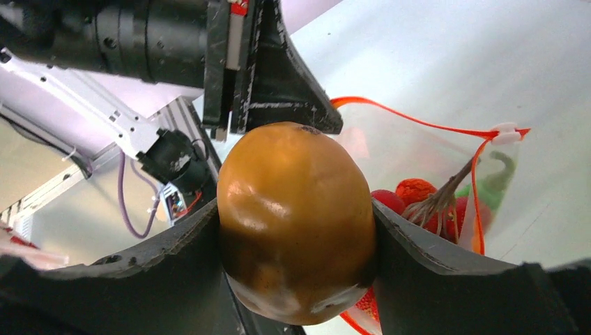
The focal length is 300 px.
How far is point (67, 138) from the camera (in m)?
0.728
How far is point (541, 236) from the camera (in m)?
0.357
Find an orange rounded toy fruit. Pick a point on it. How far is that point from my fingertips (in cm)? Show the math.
Where the fingertips would meet: at (296, 203), depth ≈ 14.9 cm
Orange rounded toy fruit: at (298, 227), depth ≈ 9.6 cm
Forward = object depth - fingertip depth = 9.6 - 14.9 = -5.3 cm
Right of the fingertips ≈ 0.1 cm
Down from the fingertips ≈ 0.1 cm
Straight-line distance = sqrt(forward^2 + right^2 + down^2) = sqrt((-5.3)^2 + 0.1^2 + 0.1^2) = 5.3 cm
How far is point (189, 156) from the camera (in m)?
0.527
